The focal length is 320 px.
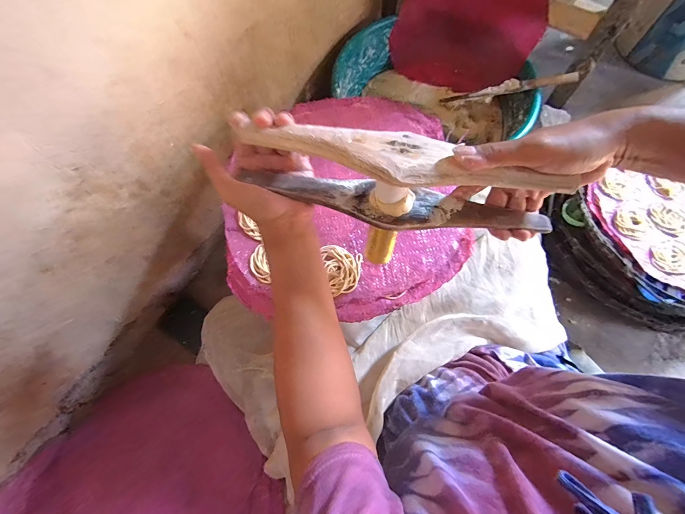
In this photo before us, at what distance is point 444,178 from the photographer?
26.7 centimetres

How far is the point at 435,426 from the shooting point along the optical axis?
0.354 metres

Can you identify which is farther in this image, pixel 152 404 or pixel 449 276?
pixel 152 404

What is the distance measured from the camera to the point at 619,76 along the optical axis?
1.019 m

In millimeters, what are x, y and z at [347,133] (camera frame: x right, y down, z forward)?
(5, -109, 282)

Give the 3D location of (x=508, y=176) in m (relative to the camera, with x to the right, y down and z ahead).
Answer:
(0.141, -0.068, 0.268)

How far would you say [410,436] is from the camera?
0.342m

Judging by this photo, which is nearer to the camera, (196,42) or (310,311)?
(310,311)

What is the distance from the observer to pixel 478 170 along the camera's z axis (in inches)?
10.42

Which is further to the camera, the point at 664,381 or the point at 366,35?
the point at 366,35

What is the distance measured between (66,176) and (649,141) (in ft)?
1.966

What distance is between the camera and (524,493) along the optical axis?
221 mm

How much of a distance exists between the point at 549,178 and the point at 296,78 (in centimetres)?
59.4

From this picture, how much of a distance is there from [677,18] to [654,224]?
0.664 m

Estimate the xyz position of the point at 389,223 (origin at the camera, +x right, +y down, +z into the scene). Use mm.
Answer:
(48, -33, 317)

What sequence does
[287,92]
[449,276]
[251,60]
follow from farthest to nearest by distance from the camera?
[287,92] → [251,60] → [449,276]

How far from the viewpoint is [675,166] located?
24.9 cm

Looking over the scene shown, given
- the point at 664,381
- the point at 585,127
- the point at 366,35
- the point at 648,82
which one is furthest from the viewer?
the point at 648,82

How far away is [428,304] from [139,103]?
20.21 inches

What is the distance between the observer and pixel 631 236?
58.6 centimetres

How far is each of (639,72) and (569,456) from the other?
1.278 m

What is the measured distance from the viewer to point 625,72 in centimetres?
99.4

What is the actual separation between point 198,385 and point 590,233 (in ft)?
2.631
